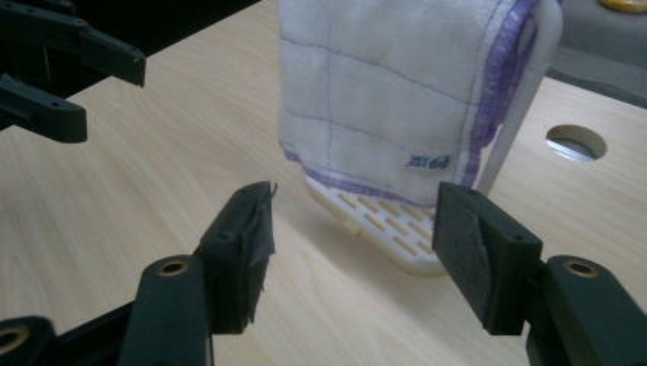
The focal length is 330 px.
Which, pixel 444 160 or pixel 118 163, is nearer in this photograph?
pixel 444 160

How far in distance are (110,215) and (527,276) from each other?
1.161 feet

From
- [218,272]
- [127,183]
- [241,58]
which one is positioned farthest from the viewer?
[241,58]

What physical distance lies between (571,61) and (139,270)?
1679 mm

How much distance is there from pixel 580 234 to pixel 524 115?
170mm

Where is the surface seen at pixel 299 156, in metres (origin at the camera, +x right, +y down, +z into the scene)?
(-0.016, -0.019, 0.231)

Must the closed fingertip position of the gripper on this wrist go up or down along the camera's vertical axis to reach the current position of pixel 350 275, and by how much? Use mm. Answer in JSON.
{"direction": "down", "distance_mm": 65}

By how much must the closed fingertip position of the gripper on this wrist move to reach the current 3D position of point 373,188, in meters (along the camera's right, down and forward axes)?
(0.023, -0.003, 0.099)

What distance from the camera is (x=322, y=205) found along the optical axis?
0.987ft

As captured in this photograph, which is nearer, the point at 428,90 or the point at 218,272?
the point at 218,272

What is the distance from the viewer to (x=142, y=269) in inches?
11.03

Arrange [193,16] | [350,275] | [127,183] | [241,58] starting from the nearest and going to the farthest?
[350,275]
[127,183]
[241,58]
[193,16]

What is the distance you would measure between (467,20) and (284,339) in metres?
0.219

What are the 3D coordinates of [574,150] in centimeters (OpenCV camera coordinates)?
(24.2, -3.2, 31.6)

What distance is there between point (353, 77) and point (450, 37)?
5.4 cm

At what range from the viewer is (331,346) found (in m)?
0.227

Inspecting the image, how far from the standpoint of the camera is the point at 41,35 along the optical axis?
0.203m

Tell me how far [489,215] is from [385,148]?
0.116m

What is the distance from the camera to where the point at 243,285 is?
0.070 metres

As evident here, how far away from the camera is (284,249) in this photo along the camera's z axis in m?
0.277

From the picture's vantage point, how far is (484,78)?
13.9cm

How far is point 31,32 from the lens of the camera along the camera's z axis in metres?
0.201

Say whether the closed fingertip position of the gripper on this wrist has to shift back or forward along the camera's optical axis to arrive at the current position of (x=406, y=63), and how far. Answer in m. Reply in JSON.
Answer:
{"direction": "forward", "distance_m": 0.044}

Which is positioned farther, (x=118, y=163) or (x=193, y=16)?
(x=193, y=16)

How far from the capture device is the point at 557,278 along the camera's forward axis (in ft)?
0.202

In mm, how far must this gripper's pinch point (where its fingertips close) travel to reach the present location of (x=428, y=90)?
79

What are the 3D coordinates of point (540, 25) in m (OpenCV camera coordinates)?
(0.080, -0.058, 0.121)
